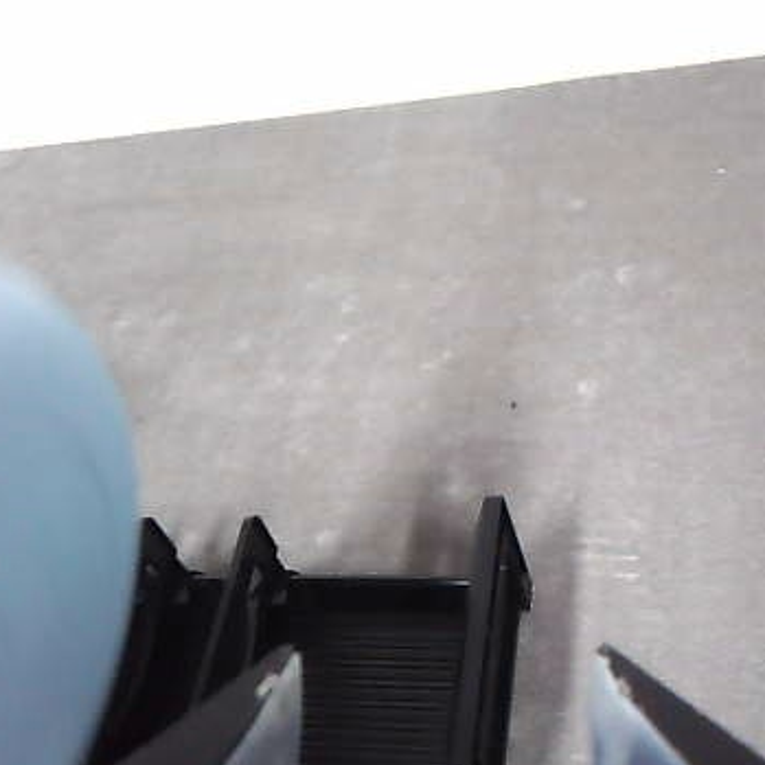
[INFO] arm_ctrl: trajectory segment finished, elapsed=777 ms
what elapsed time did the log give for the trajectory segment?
The log gives 777 ms.
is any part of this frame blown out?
Yes, the strip along the top is washed out to plain white.
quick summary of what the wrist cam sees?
A black slotted rack-like object sits on a scuffed grey surface between two gripper fingertips, with a blurry light-blue rounded shape at the left edge.
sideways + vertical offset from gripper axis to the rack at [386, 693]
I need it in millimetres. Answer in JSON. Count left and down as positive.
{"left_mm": 27, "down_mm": 178}
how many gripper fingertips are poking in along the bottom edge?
Two fingertips are visible.
